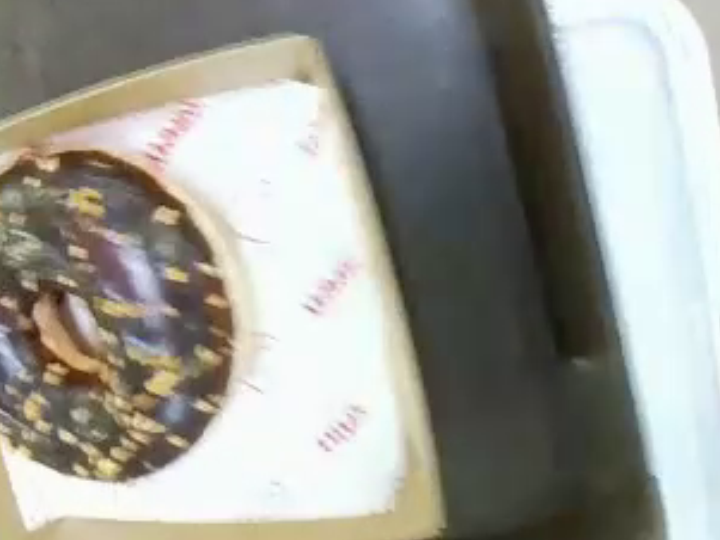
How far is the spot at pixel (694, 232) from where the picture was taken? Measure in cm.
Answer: 41.9 cm
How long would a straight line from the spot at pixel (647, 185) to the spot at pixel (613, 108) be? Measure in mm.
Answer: 43 mm
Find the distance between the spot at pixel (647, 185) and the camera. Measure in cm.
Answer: 42.4 cm
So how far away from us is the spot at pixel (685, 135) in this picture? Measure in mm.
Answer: 400 mm
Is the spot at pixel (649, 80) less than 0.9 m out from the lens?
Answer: yep
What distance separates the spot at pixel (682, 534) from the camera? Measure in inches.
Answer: 18.7 in
